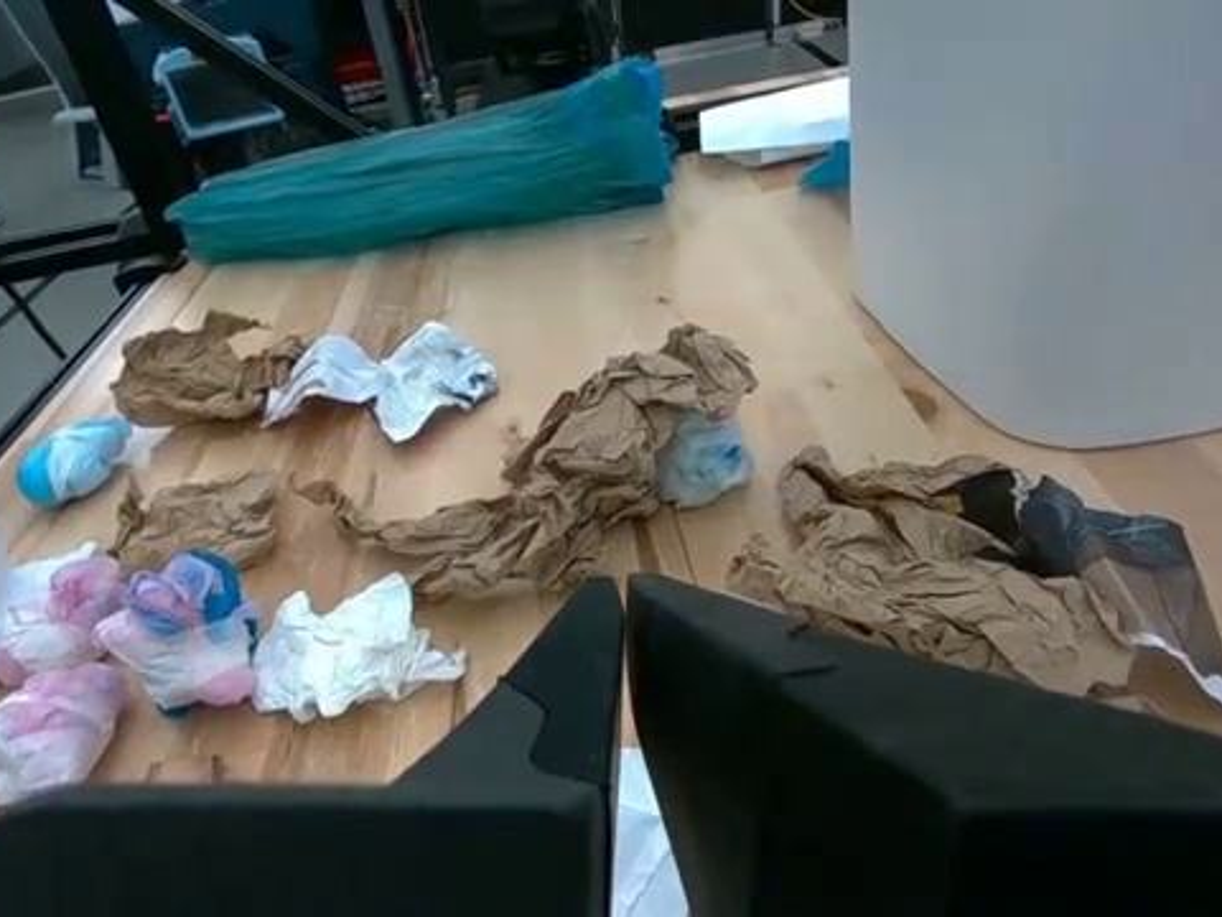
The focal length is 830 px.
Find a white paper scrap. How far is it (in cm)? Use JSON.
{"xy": [439, 373], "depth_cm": 44.1}
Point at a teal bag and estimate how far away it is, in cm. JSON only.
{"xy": [551, 156], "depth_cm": 59.5}
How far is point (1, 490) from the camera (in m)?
0.454
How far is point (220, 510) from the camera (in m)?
0.380
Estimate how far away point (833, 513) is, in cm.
29.3
